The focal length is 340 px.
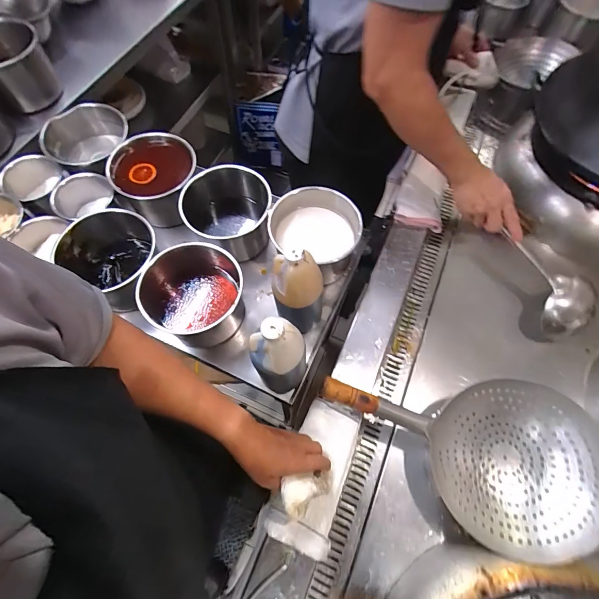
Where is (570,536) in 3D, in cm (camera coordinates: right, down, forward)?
(38.6, 33.7, 47.8)

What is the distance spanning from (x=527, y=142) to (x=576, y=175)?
0.433ft

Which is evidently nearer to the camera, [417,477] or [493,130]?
[417,477]

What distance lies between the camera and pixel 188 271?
639 mm

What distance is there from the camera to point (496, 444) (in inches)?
22.50

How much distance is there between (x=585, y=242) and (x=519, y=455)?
49.4 centimetres

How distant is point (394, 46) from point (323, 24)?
0.313 m

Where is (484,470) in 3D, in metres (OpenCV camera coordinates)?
(0.308, 0.285, 0.560)

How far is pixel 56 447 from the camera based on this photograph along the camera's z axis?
0.623 ft

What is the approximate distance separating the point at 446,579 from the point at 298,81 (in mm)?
866

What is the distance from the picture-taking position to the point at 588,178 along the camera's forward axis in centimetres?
68.5

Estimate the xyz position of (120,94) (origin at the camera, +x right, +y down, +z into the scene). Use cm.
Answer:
(-59.1, -67.8, 111.0)

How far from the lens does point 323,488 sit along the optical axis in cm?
48.2

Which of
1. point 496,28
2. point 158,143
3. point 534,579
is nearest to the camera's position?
point 534,579

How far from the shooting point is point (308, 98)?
2.103 feet

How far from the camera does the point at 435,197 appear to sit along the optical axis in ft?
2.457

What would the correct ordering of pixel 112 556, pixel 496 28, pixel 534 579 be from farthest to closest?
1. pixel 496 28
2. pixel 534 579
3. pixel 112 556

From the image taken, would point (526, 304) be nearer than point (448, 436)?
No

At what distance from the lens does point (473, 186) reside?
0.609 meters

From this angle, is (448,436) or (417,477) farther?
(417,477)

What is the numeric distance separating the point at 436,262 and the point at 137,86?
110.0 cm

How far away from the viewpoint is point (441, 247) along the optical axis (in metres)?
0.766

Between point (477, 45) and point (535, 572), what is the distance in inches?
45.39
